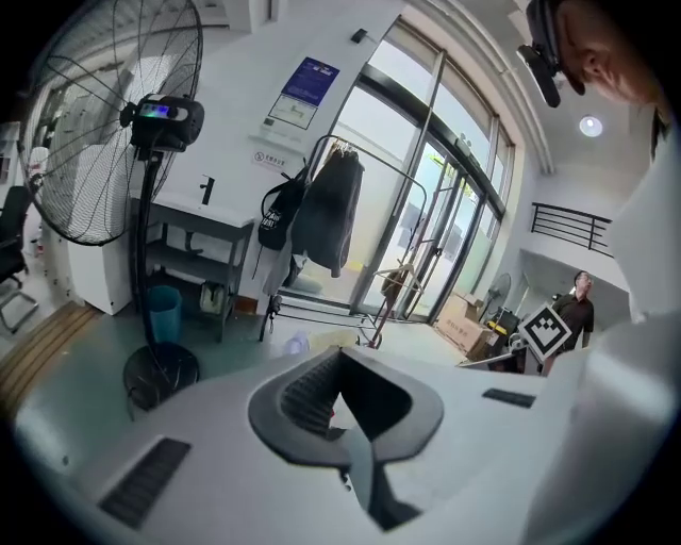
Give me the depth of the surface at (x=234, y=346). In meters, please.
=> That's 0.877 meters.
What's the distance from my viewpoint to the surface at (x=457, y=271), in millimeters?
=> It's roughly 2273 millimeters from the lens.
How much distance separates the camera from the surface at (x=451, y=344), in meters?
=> The depth is 2.020 meters.
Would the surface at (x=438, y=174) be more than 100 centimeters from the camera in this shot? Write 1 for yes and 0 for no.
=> 1
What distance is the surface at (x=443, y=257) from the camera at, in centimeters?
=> Its depth is about 214.4 centimeters.
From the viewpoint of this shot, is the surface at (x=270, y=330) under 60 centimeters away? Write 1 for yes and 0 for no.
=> 0
